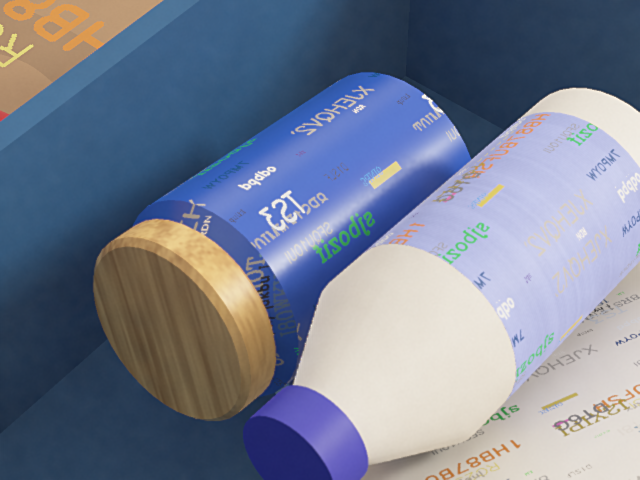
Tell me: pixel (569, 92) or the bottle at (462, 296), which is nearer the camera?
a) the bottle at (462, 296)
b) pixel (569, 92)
a) the bottle at (462, 296)
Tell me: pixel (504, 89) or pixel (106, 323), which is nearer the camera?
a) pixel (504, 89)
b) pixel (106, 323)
b) pixel (106, 323)
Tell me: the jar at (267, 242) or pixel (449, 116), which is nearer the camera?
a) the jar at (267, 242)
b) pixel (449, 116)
a) the jar at (267, 242)
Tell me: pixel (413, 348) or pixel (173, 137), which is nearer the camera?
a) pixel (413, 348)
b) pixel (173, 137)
a) pixel (413, 348)
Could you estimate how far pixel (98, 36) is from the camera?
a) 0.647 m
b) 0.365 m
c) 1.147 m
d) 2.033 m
a) 0.647 m
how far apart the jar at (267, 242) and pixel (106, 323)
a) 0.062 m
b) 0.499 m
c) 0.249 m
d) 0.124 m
a) 0.062 m
